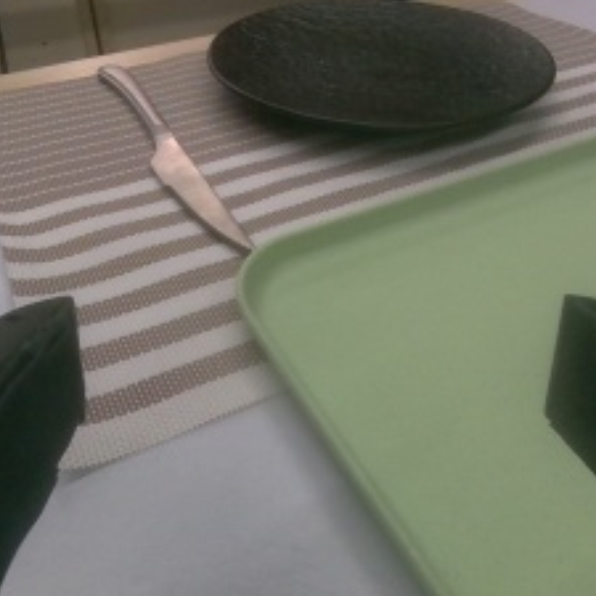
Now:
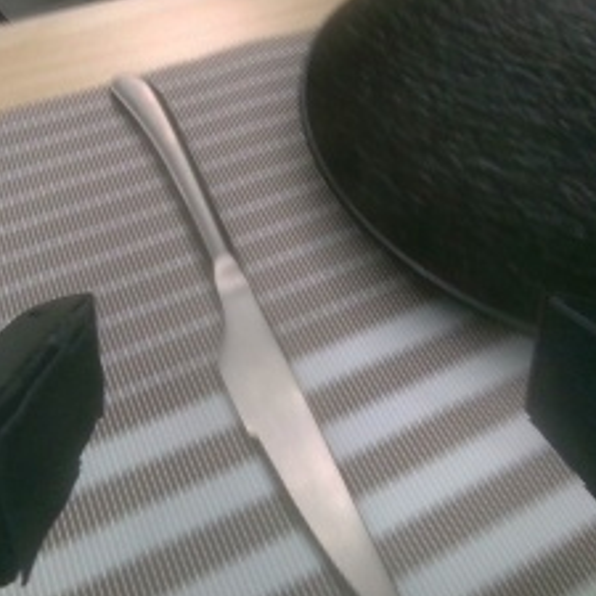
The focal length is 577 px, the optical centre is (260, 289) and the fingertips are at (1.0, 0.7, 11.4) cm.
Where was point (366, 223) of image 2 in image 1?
[252, 96]
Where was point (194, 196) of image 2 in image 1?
[145, 110]
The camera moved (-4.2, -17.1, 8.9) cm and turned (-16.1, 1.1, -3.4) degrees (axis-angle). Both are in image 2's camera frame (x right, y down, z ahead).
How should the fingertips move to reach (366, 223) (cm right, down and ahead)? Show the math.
Match in image 1: (252, 96)
Lens distortion: small
Corrected for the turn = (252, 96) rotated by (16.1, -1.1, 3.4) degrees = (257, -109)
Parallax in y = -109 − 223 = -332 px
Pixels from centre = -109 − 289 = -398 px
Depth = (focal length × move down − pixels from centre × move ahead) / parallax = (577 × (-17.1) − (-398) × 8.9) / (-332) = (-9866.7 − (-3542.2)) / (-332) = -6324.5 / (-332) = 19.0 cm
Right of the camera = (x − centre x) × depth / focal length = (366 − 260) × 19.0 / 577 = 3.5 cm
Down from the camera = (y − centre y) × depth / focal length = (223 − 289) × 19.0 / 577 = -2.2 cm
From the fingertips = (right, down, depth) − fingertips = (3.5, -2.2, 19.0) − (1.0, 0.7, 11.4) = (2.5, -2.9, 7.6) cm
Between the fingers? no
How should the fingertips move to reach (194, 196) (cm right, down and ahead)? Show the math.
Match in image 1: (145, 110)
Lens distortion: small
Corrected for the turn = (145, 110) rotated by (16.1, -1.1, 3.4) degrees = (134, -100)
Parallax in y = -100 − 196 = -296 px
Pixels from centre = -100 − 289 = -389 px
Depth = (focal length × move down − pixels from centre × move ahead) / parallax = (577 × (-17.1) − (-389) × 8.9) / (-296) = (-9866.7 − (-3462.1)) / (-296) = -6404.6 / (-296) = 21.6 cm
Right of the camera = (x − centre x) × depth / focal length = (194 − 260) × 21.6 / 577 = -2.5 cm
Down from the camera = (y − centre y) × depth / focal length = (196 − 289) × 21.6 / 577 = -3.5 cm
From the fingertips = (right, down, depth) − fingertips = (-2.5, -3.5, 21.6) − (1.0, 0.7, 11.4) = (-3.5, -4.2, 10.2) cm
Between the fingers? no
